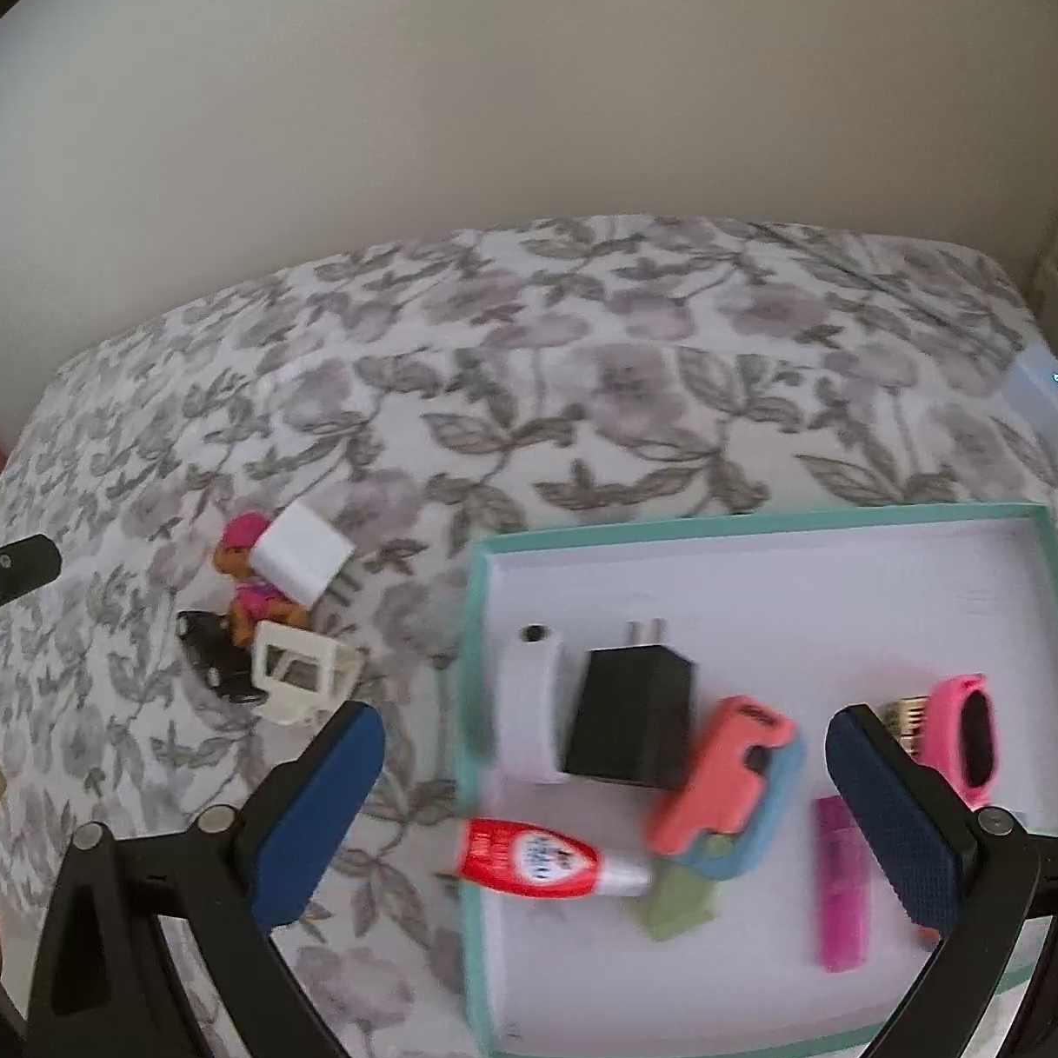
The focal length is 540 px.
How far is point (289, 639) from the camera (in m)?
0.218
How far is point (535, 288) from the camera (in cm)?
34.6
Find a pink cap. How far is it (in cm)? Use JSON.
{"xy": [243, 529], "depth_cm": 24.3}
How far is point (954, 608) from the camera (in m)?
0.220
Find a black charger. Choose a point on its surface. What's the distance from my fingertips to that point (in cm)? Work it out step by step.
Where the fingertips would meet: pixel (605, 696), depth ≈ 12.9 cm
Black charger: pixel (631, 724), depth ≈ 18.9 cm
Ahead = object depth − fingertip depth = 18.9 − 12.9 = 6.0 cm
Right of the fingertips ≈ 1.0 cm
Down from the fingertips ≈ 2.8 cm
Distance = √(ahead² + right² + down²) = √(6.0² + 1.0² + 2.8²) = 6.7 cm
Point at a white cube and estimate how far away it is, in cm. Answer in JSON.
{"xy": [302, 555], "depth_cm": 23.1}
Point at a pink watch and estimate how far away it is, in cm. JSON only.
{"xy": [968, 741], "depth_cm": 18.3}
